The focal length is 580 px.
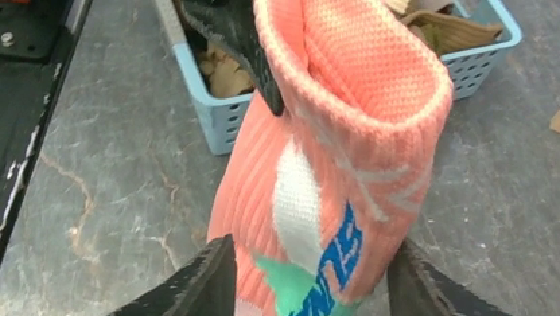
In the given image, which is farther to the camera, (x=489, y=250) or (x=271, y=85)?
(x=489, y=250)

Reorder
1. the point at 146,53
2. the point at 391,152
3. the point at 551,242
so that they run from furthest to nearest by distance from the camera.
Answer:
the point at 146,53
the point at 551,242
the point at 391,152

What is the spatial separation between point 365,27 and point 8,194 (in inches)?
15.93

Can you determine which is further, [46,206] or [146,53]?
[146,53]

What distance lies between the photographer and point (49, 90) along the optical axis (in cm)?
51.4

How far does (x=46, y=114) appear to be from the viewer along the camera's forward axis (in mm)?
503

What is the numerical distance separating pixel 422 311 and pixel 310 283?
64mm

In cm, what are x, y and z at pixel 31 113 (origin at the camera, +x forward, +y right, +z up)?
(49.9, -20.5, 3.6)

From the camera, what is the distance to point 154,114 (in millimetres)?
514

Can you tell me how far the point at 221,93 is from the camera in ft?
1.55

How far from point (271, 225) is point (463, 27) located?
369 millimetres

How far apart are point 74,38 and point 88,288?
0.807 feet

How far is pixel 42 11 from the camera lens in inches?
21.59

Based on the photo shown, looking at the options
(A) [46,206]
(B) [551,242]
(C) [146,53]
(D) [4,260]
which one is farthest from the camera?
(C) [146,53]

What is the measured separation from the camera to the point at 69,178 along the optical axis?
0.47 m

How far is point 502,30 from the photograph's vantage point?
50.8 centimetres

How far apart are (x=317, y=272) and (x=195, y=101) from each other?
29.4cm

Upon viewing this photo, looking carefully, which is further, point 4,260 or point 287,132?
point 4,260

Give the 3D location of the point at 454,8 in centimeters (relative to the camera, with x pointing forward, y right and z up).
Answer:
(56.1, 17.0, 14.5)

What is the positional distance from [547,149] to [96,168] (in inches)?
16.11

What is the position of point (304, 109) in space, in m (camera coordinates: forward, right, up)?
(0.124, 0.006, 0.010)

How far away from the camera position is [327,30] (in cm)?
13.7

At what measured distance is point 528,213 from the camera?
501 mm
